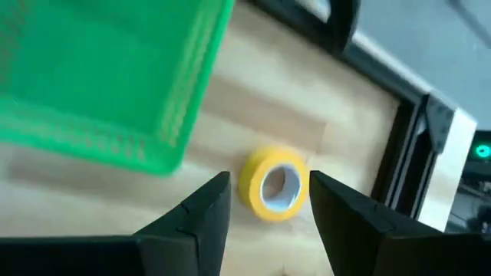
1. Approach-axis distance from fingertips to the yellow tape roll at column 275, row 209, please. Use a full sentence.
The fingertips would draw level with the yellow tape roll after a forward move of 8.4 centimetres.
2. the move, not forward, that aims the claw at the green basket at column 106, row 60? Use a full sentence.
The end effector points straight at the green basket after shifting 10.8 centimetres to the left and 4.6 centimetres up.
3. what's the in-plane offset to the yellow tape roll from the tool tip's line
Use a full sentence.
To center the yellow tape roll on the tool axis, the gripper moves 1.1 centimetres to the right and 7.8 centimetres down.
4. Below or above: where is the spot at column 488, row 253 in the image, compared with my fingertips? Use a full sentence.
The spot at column 488, row 253 appears below the fingertips in the image.
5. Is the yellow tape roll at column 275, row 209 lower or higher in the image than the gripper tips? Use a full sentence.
In the image, the yellow tape roll at column 275, row 209 appears lower than the gripper tips.
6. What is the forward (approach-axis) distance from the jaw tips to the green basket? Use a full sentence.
The gripper's remaining advance to be level with the green basket is 8.0 centimetres.
